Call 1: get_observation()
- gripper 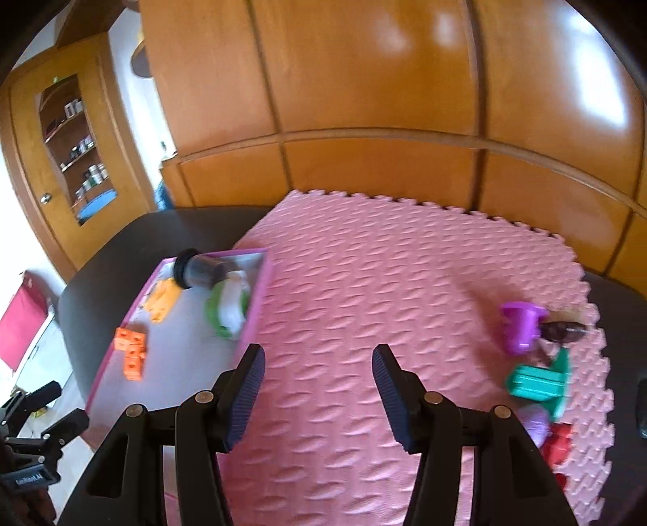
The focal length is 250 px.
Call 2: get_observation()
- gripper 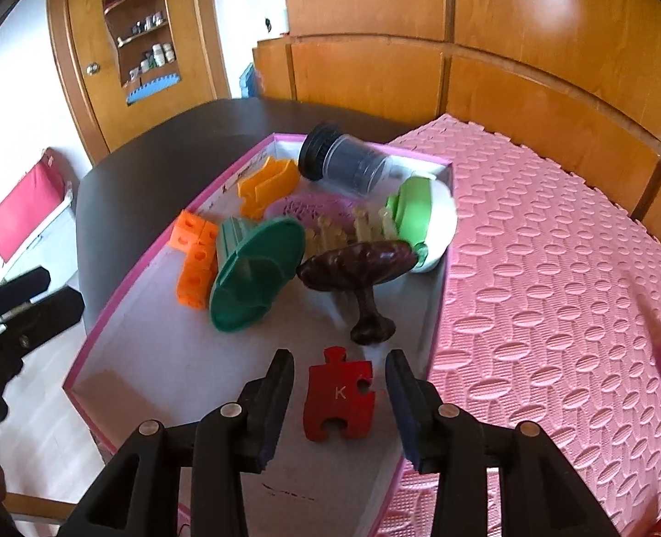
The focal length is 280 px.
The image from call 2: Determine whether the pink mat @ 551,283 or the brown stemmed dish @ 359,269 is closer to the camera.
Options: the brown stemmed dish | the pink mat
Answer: the brown stemmed dish
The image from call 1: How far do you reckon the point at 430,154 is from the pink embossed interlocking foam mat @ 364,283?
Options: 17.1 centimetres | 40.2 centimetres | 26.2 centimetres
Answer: 26.2 centimetres
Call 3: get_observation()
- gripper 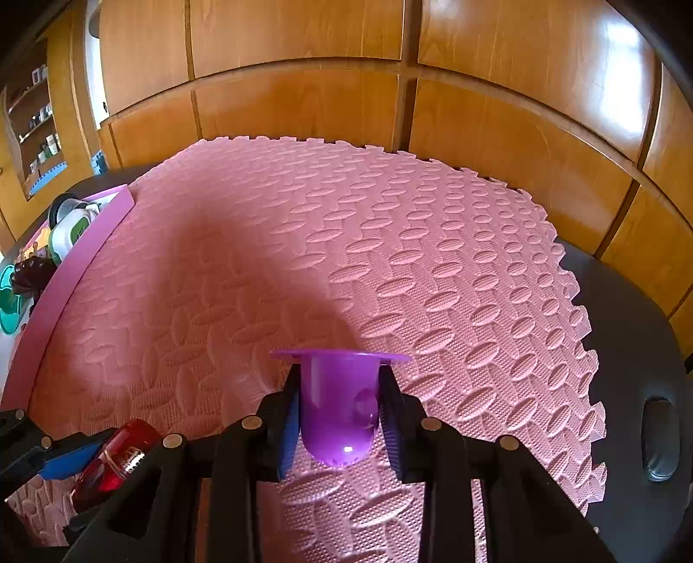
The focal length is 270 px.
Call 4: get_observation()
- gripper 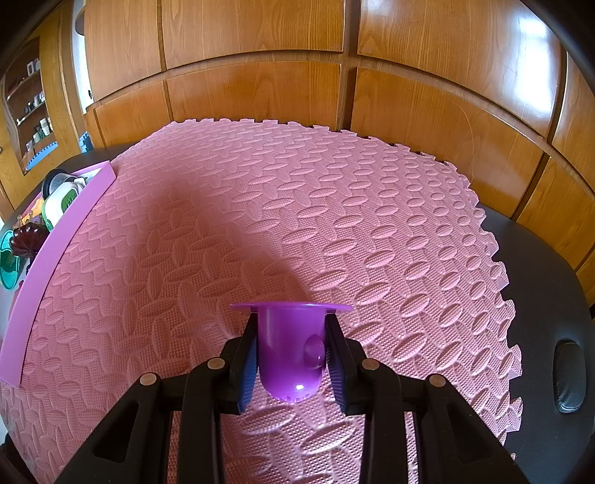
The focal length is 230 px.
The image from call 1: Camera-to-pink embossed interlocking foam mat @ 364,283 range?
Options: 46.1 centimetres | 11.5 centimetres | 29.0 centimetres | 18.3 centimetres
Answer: 29.0 centimetres
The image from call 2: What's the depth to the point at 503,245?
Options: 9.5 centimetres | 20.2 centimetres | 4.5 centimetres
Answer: 20.2 centimetres
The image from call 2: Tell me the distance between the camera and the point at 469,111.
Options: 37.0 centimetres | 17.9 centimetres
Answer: 37.0 centimetres
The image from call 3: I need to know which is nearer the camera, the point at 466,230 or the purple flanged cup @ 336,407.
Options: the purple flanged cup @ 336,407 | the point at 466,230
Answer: the purple flanged cup @ 336,407
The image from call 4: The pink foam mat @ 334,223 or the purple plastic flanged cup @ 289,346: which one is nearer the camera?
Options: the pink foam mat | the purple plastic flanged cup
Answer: the purple plastic flanged cup
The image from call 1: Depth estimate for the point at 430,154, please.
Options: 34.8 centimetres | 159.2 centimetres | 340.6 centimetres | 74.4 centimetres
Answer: 34.8 centimetres
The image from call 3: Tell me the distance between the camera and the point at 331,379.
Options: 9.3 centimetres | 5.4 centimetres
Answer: 9.3 centimetres
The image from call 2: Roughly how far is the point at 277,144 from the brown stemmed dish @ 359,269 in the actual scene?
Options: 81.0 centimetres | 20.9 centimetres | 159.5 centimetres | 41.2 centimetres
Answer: 20.9 centimetres
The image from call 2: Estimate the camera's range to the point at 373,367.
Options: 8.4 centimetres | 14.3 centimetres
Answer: 14.3 centimetres
